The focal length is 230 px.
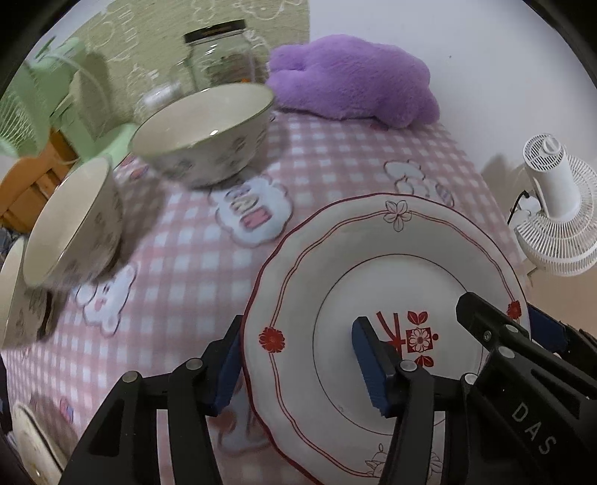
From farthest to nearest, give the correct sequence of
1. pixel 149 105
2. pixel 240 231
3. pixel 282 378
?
1. pixel 149 105
2. pixel 240 231
3. pixel 282 378

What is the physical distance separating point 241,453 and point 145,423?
0.255 feet

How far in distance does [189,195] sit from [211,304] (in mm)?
109

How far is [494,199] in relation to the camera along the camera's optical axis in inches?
7.22

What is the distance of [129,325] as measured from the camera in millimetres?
131

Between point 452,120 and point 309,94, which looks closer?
point 309,94

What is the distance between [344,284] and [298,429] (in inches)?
3.35

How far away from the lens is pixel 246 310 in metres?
0.104

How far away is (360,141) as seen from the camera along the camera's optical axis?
0.716 feet

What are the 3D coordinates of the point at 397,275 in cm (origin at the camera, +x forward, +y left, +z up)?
(13.7, -6.2, -0.9)

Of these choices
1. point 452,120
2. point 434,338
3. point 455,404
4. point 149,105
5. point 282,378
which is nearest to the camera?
point 455,404

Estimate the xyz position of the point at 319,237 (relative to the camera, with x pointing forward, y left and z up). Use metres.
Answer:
(0.126, -0.010, 0.013)

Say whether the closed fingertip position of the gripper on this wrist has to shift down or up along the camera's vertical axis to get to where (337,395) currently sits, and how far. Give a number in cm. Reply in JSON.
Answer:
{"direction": "down", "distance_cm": 3.8}

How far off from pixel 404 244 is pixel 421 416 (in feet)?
0.363

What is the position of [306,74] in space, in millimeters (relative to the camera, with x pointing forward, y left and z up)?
(205, -6, 220)

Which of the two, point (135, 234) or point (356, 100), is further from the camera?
point (356, 100)

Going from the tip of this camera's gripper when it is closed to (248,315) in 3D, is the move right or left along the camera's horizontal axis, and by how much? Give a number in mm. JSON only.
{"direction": "left", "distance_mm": 24}

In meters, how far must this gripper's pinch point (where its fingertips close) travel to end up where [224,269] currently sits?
0.063

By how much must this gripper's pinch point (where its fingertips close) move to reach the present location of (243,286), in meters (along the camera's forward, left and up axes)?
(0.015, 0.037, 0.018)

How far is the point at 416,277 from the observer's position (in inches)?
5.35

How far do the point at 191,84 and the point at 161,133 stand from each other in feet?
0.315

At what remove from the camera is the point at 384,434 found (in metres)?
0.093

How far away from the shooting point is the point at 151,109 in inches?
7.80

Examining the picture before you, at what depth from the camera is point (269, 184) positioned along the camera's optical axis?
18.8 cm

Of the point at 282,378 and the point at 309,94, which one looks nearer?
the point at 282,378

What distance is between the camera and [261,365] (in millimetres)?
93

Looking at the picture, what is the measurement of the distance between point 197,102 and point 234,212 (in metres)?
0.127
